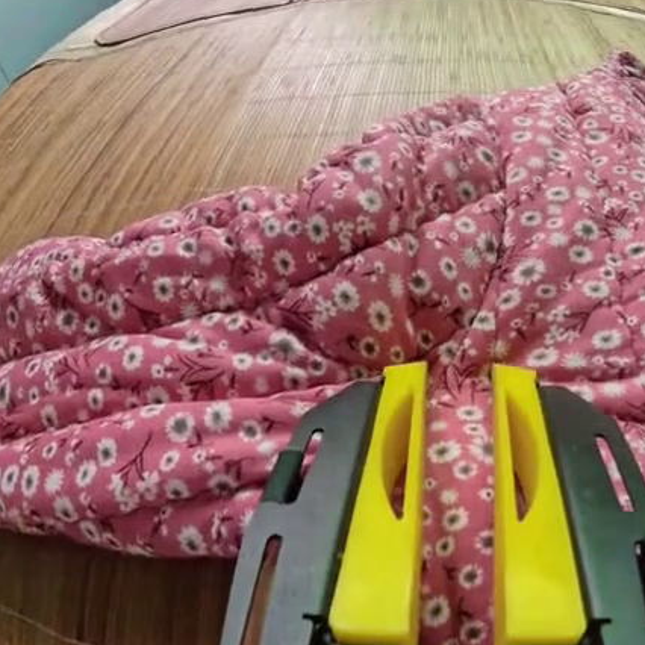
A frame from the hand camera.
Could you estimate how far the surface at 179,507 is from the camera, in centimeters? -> 14.5 cm
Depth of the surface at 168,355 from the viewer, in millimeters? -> 180 mm
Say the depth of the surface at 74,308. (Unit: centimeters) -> 21.4 cm
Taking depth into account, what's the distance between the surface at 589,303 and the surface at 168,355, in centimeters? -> 17.9 cm
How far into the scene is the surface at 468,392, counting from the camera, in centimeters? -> 16.0 cm
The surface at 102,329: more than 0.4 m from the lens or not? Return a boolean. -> false
